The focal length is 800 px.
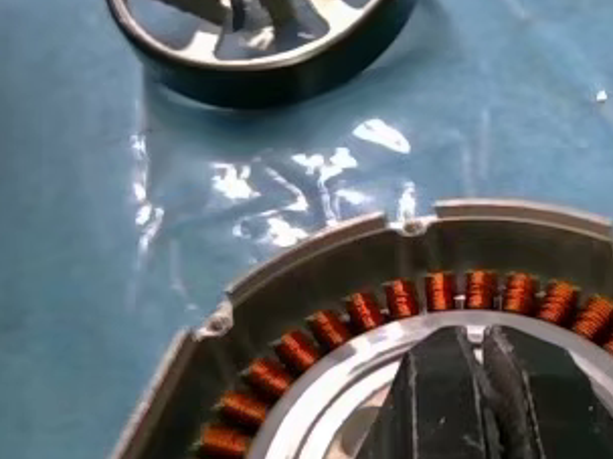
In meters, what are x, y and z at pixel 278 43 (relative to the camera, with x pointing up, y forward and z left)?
(0.049, 0.216, 0.007)

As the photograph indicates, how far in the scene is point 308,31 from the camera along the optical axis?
217 millimetres

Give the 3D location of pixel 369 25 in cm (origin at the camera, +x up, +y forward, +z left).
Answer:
(5.0, 19.8, -1.6)

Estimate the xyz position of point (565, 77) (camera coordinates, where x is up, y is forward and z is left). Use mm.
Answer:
(37, 191, -63)

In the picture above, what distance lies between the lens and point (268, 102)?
205 millimetres

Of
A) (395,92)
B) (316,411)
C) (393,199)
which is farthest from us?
(395,92)

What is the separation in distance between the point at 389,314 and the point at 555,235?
28 mm

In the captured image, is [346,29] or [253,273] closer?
[253,273]

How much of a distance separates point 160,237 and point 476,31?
0.324 ft

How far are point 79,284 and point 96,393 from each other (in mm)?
31

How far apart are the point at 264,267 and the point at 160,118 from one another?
103 millimetres

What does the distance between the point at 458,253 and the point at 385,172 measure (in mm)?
60

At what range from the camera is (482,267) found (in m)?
0.12

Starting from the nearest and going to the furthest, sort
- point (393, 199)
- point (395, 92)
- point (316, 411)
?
point (316, 411) < point (393, 199) < point (395, 92)

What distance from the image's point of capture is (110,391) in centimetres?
15.7

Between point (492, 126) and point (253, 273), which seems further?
point (492, 126)

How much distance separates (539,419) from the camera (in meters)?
0.07

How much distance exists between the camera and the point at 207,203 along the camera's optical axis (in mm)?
189

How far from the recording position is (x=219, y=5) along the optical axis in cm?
11.5

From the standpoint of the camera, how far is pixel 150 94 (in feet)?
0.73

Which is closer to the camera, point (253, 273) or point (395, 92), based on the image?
point (253, 273)

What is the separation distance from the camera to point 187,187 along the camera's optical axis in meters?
0.19

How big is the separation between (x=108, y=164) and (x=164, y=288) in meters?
0.05
